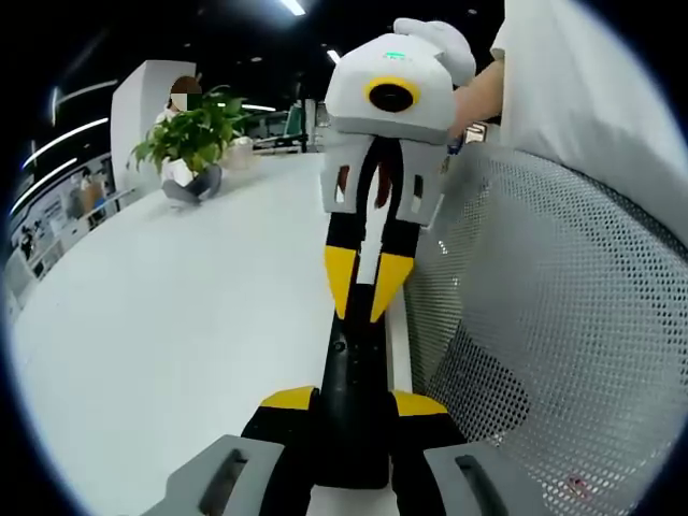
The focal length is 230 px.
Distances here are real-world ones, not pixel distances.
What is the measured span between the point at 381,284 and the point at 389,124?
100 millimetres

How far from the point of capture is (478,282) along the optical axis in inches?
5.98

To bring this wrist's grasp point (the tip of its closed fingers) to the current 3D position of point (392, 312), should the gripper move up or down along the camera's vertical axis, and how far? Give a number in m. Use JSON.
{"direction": "up", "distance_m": 0.022}

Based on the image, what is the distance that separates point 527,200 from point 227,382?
0.801 feet

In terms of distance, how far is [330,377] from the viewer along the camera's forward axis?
11.3cm

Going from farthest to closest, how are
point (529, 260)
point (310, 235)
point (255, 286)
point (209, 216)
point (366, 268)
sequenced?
point (209, 216) > point (310, 235) > point (366, 268) > point (255, 286) > point (529, 260)

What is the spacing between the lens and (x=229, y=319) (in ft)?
0.55

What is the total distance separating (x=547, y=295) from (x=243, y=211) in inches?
17.70

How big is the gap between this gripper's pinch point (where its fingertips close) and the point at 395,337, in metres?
0.05

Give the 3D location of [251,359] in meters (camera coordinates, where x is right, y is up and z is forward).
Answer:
(-0.074, -0.057, 0.140)

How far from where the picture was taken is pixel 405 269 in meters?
0.14

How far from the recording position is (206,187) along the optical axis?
18.39 inches

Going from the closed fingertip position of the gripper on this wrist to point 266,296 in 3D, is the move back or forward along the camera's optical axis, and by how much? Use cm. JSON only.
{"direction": "forward", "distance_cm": 7.0}

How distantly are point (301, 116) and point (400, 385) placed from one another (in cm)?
177.1

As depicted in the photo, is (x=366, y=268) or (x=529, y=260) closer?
(x=529, y=260)

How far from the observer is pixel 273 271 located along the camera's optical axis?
226 millimetres

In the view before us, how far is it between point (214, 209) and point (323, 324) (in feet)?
1.32

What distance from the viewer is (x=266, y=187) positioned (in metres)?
0.53

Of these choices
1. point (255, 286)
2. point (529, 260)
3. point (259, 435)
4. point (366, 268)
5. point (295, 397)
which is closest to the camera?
point (259, 435)

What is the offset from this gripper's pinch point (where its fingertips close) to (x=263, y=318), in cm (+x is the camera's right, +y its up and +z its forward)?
(-7.2, 1.7, 4.7)

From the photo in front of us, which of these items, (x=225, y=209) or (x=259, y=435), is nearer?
(x=259, y=435)

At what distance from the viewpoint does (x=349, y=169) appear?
133mm

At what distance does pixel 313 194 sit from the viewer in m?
0.47

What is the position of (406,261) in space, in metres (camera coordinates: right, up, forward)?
(0.032, 0.010, 0.141)

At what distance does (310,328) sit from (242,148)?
579 mm

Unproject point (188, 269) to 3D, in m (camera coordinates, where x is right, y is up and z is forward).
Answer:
(-0.204, 0.011, 0.222)

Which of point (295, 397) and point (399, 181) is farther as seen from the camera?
point (399, 181)
